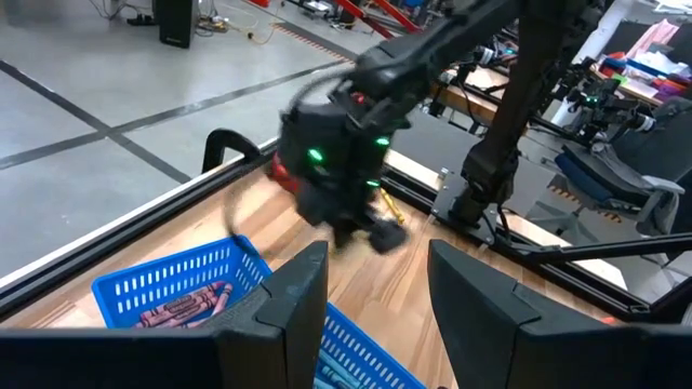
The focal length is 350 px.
Does the camera see the spot at (390,320) at a greater distance than the spot at (294,32)? Return a boolean. -> False
Does the camera see the spot at (83,81) at a greater distance than the spot at (170,53)? Return a boolean. -> False
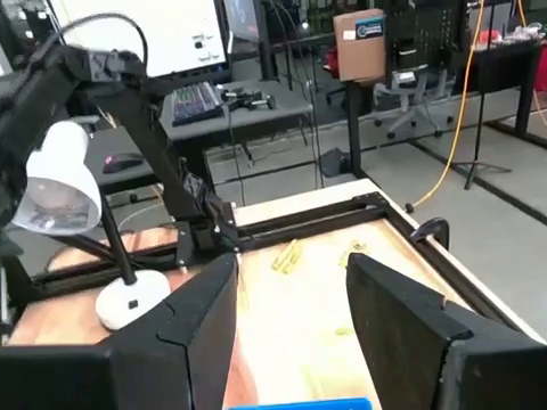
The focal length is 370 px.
Does the camera see the spot at (457,333) at a greater distance than the spot at (354,147)? Return a boolean. -> False
Does the camera see the spot at (55,178) at a greater distance than the spot at (514,66)? Return a boolean. -> False
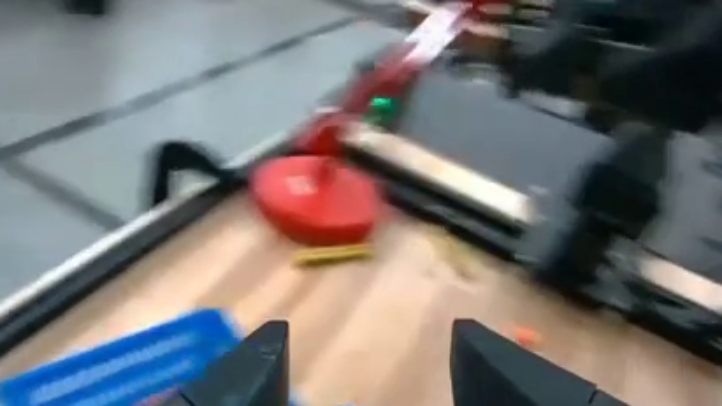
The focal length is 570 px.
Does the camera see the spot at (693,282) at a greater distance than the spot at (587,326)? Return a boolean. -> True
Does the camera see the spot at (51,159) at a greater distance than the spot at (229,369)? Return a boolean. -> True
